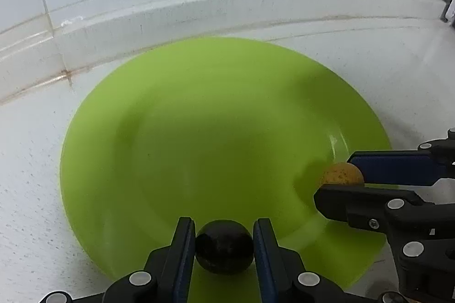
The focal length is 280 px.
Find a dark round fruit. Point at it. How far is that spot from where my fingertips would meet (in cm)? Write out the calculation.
Where the fingertips would meet: at (222, 227), depth ≈ 13.1 cm
Dark round fruit: at (224, 247), depth ≈ 11.3 cm
Forward = object depth - fingertip depth = 11.3 - 13.1 = -1.8 cm
Right of the fingertips ≈ 0.1 cm
Down from the fingertips ≈ 0.4 cm
Total distance = √(forward² + right² + down²) = √((-1.8)² + 0.1² + 0.4²) = 1.8 cm
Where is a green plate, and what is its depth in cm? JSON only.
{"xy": [209, 137], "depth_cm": 18.9}
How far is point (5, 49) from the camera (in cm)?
18.4
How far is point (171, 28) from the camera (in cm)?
25.1
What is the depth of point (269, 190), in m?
0.169
